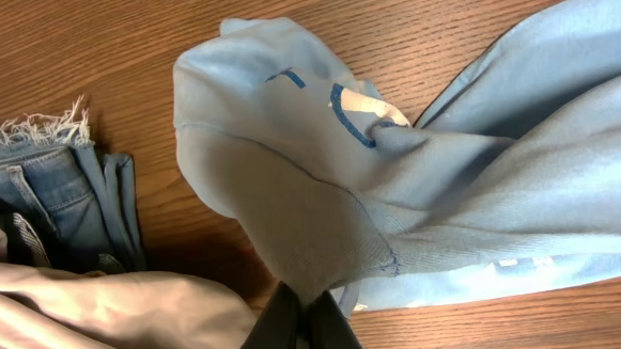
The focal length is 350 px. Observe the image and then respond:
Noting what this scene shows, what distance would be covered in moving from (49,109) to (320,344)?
0.330 m

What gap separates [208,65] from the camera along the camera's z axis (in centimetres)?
23.2

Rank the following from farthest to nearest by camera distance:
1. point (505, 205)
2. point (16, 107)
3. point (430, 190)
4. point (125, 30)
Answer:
point (16, 107) > point (125, 30) > point (430, 190) > point (505, 205)

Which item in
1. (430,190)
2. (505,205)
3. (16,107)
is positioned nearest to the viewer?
(505,205)

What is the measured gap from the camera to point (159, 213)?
11.53 inches

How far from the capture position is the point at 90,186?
26.2 cm

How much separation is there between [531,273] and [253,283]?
0.701ft

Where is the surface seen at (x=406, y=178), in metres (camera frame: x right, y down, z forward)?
(0.065, 0.003, 0.237)

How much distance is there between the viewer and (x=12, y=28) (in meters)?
0.279

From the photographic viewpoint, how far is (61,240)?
24.5cm

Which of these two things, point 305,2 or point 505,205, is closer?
point 505,205

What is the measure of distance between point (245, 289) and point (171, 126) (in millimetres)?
150

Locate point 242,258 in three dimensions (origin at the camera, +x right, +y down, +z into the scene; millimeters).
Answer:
(-58, 71, 291)

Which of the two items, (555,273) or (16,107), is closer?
(555,273)

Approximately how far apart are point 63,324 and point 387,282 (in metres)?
0.214

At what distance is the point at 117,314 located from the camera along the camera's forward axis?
20.7 cm

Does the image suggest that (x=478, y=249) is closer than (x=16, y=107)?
Yes

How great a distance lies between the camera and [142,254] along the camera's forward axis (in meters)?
0.292

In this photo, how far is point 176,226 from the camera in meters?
0.293

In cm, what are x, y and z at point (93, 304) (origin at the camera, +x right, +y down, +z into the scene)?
(-12.6, 7.6, 19.8)

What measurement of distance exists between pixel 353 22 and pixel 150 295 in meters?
0.225

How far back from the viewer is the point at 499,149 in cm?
23.1

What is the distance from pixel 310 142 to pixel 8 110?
270mm
